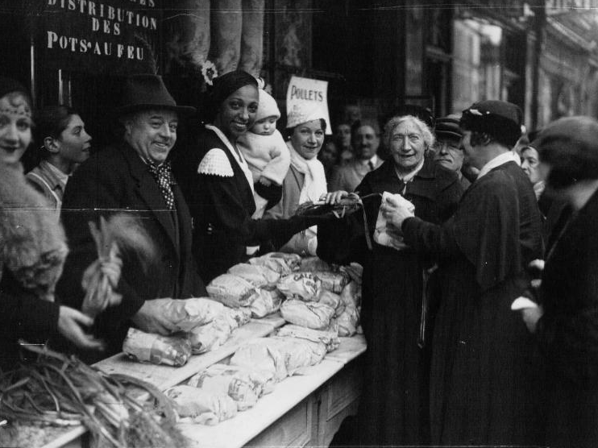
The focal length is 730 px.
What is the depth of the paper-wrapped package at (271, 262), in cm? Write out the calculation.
Endpoints: (248, 260), (300, 266)
Actual size ≈ 32.3 cm
Size in pixels = sqrt((300 - 248)^2 + (266 - 260)^2) = 52 px
Depth = focal length * actual size / size in pixels = 730 * 32.3 / 52 = 453.4 cm
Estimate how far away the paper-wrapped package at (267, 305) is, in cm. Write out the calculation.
Endpoints: (249, 305), (281, 305)
Actual size ≈ 18.7 cm
Size in pixels = 281 - 249 = 32 px
Depth = focal length * actual size / size in pixels = 730 * 18.7 / 32 = 426.6 cm
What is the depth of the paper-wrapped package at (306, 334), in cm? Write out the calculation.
Endpoints: (276, 334), (338, 333)
Actual size ≈ 34.9 cm
Size in pixels = sqrt((338 - 276)^2 + (334 - 333)^2) = 62 px
Depth = focal length * actual size / size in pixels = 730 * 34.9 / 62 = 410.9 cm
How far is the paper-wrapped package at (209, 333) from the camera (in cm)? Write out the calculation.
Endpoints: (190, 346), (235, 326)
Actual size ≈ 24.5 cm
Size in pixels = sqrt((235 - 190)^2 + (346 - 326)^2) = 49 px
Depth = focal length * actual size / size in pixels = 730 * 24.5 / 49 = 365.0 cm
